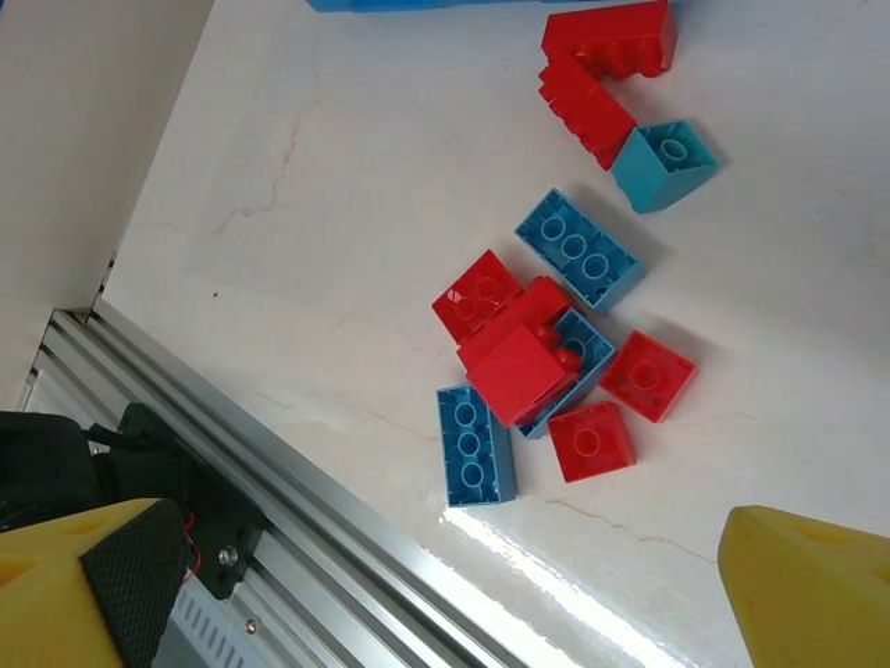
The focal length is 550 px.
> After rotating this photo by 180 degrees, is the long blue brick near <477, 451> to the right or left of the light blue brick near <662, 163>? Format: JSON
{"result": "right"}
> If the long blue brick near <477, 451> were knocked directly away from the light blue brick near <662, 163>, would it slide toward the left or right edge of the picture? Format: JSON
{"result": "left"}
